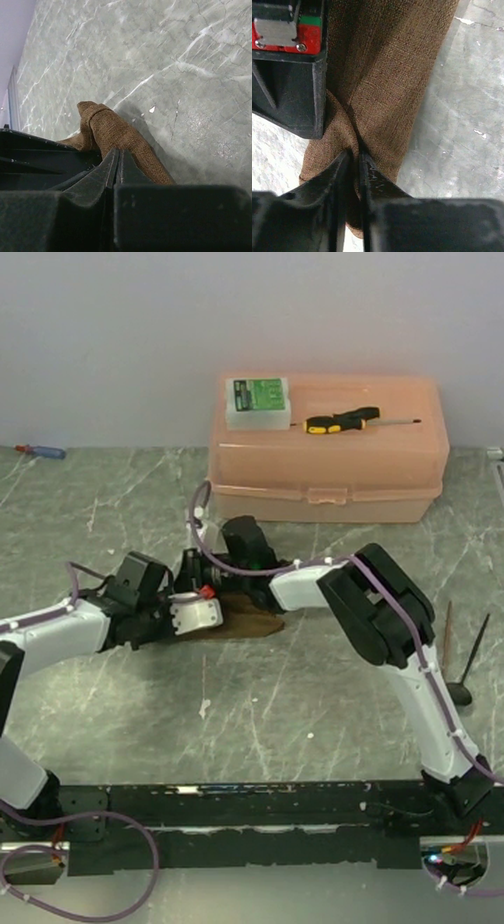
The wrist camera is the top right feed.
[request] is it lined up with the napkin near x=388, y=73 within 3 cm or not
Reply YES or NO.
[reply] NO
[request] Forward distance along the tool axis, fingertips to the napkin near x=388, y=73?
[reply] around 17 mm
